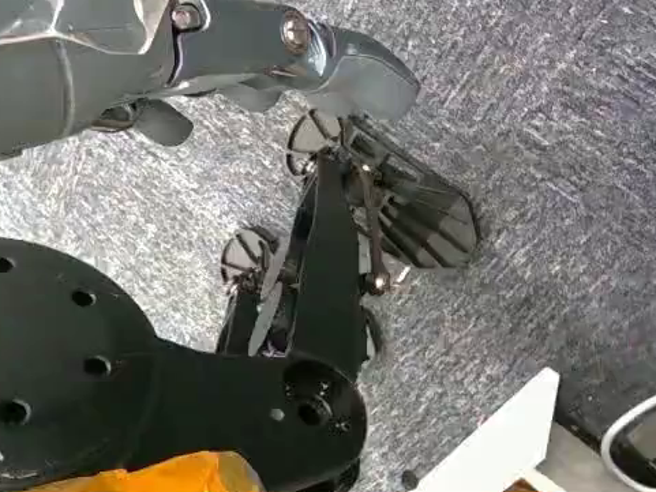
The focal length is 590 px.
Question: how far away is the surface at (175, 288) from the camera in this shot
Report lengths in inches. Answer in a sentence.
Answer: Seen from the camera, the surface at (175, 288) lies at a depth of 34.1 in.

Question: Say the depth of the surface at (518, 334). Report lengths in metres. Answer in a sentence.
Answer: The surface at (518, 334) has a depth from the camera of 0.652 m.

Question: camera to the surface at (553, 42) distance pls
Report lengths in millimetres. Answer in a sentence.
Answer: In camera coordinates, the surface at (553, 42) has a depth of 560 mm.

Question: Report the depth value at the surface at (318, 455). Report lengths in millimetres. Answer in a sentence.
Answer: The camera is separated from the surface at (318, 455) by 283 mm.

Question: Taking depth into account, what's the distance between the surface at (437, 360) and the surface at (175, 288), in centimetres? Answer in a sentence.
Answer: The direct distance between the surface at (437, 360) and the surface at (175, 288) works out to 39.9 cm.

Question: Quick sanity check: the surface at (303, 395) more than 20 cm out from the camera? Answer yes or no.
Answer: Yes

